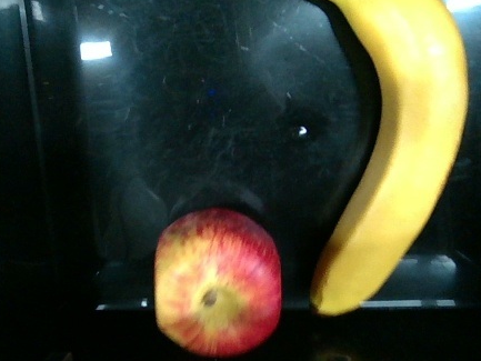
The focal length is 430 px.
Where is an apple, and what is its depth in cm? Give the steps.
Pixel: (217, 260)
Edge pixels: (154, 282), (280, 282)
Apparent size = 280 - 154 = 126 px
Real size ~ 5.9 cm
Depth = focal length * real size / apparent size = 430 * 5.9 / 126 = 20.1 cm
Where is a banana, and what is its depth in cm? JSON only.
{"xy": [394, 11], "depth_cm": 19.3}
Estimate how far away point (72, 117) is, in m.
0.237
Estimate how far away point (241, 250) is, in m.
0.200
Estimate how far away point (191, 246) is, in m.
0.200
